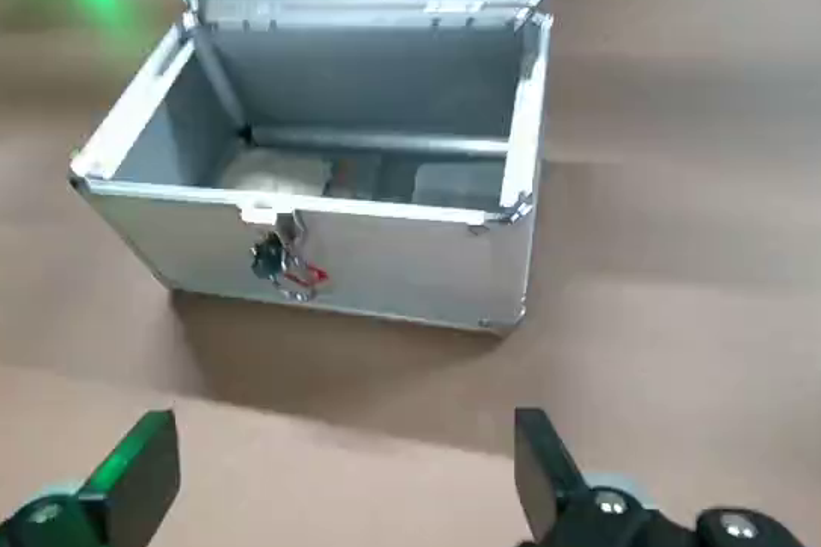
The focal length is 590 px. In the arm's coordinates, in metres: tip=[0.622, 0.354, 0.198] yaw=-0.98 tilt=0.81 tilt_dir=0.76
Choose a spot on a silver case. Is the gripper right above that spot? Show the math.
Silver case: at (386, 49)
Going straight down, the gripper lands at: (432, 536)
Gap right in the picture ≈ -0.003 m
Gap up in the picture ≈ 0.273 m
Picture right, in the arm's axes = (cos(yaw), sin(yaw)) = (cos(-0.98), sin(-0.98)) = (0.557, -0.830)
Picture up, in the arm's axes = (-sin(yaw), cos(yaw)) = (0.830, 0.557)
Move = gap right × picture right + gap up × picture up = -0.003 × (0.557, -0.830) + 0.273 × (0.830, 0.557) = (0.225, 0.155) m
Target = tip + move = (0.622, 0.354) + (0.225, 0.155) = (0.847, 0.509) m
Distance to move = √(0.225² + 0.155²) = 0.273 m
Lined up (within 0.02 m)? 0.273 ≥ 0.02, so no
